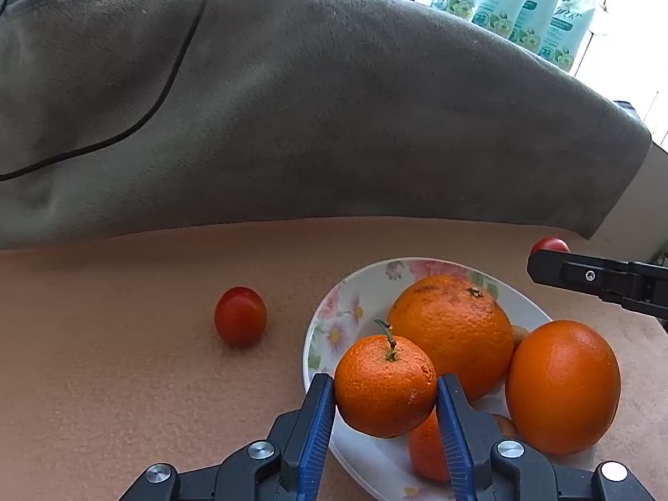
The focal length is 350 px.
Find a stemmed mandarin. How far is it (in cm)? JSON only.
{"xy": [384, 385], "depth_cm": 10.5}
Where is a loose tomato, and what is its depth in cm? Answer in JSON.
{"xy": [240, 315], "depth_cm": 17.3}
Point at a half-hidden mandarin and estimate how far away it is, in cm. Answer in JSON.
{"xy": [426, 450], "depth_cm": 14.1}
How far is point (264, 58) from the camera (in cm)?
15.8
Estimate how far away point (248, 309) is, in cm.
17.6
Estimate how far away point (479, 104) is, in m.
0.234
